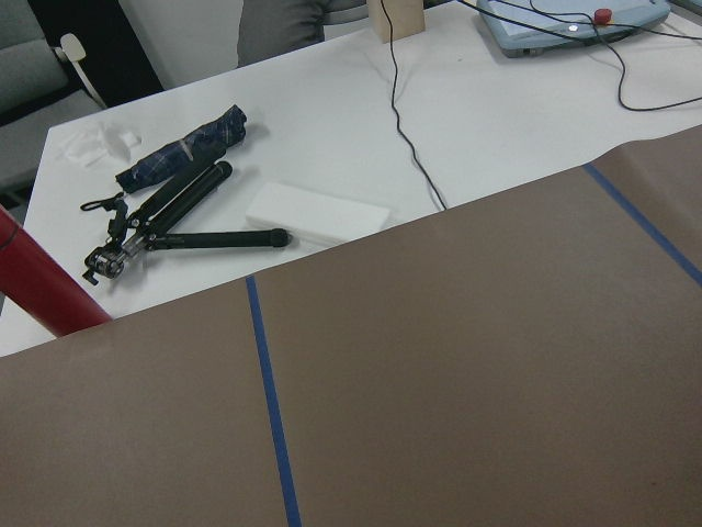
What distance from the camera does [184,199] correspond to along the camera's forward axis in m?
0.791

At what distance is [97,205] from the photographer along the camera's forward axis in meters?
0.855

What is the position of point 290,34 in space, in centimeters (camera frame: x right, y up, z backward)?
(-14.1, 53.0, -116.8)

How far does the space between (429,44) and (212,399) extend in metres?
0.844

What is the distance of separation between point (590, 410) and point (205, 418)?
1.080 feet

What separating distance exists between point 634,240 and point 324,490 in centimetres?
37.4

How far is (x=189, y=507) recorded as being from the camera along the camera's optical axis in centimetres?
41.5

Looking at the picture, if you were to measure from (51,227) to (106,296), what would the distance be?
9.23 inches

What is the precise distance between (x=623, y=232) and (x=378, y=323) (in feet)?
0.859

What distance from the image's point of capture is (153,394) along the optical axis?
492 mm

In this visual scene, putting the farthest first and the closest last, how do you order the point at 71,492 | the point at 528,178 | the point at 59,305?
the point at 528,178, the point at 59,305, the point at 71,492

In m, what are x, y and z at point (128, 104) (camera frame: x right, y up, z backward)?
(-0.482, 0.350, -1.103)

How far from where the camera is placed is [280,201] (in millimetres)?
757

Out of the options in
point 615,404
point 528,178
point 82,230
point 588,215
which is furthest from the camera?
point 82,230

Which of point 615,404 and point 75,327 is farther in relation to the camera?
point 75,327

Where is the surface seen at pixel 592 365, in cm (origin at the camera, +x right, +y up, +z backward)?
(20.3, -8.3, -42.9)

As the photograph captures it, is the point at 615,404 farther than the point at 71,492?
No

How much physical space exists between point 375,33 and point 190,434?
881 mm

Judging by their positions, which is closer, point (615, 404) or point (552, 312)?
point (615, 404)

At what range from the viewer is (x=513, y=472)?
0.387 meters

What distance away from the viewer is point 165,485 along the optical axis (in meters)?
0.431

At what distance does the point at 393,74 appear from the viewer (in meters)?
0.979

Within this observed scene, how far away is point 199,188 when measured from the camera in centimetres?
80.5
